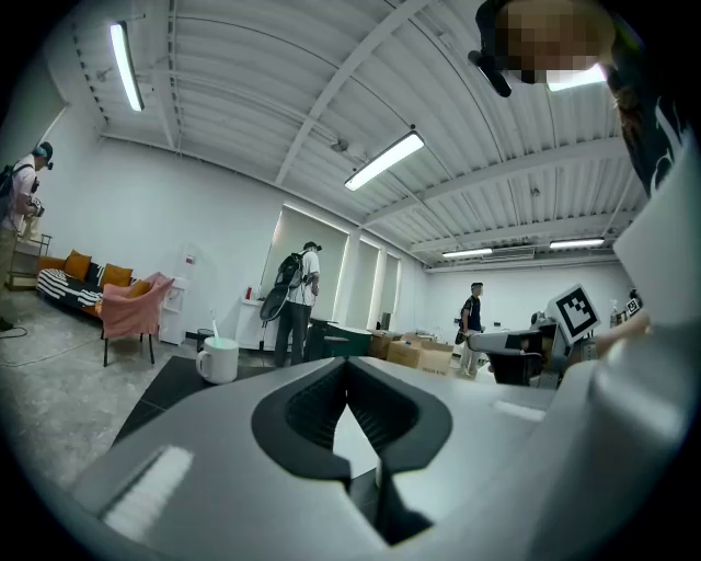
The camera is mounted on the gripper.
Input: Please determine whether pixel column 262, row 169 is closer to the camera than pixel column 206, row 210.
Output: no
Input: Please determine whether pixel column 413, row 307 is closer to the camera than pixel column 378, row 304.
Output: no
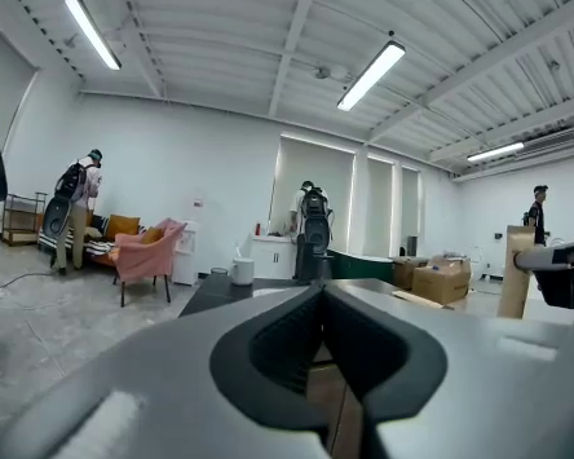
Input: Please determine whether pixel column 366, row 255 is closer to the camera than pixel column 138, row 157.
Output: no
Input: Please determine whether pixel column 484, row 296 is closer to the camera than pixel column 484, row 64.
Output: no
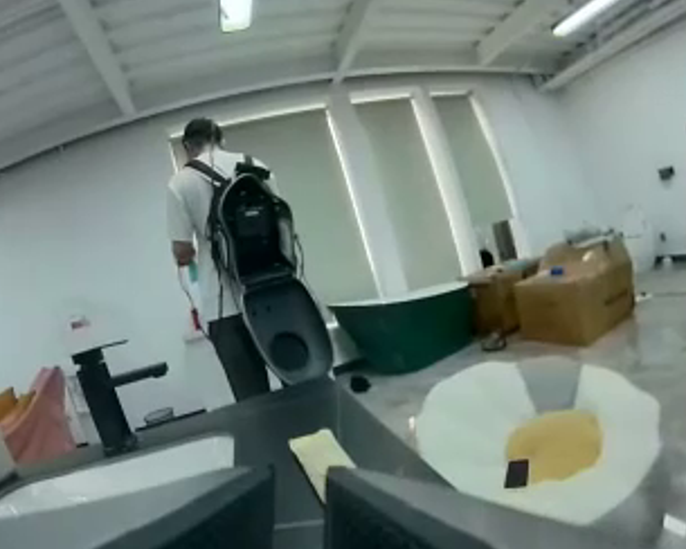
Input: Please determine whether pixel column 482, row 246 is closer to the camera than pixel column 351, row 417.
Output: no
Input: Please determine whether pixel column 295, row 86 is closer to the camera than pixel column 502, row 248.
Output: yes
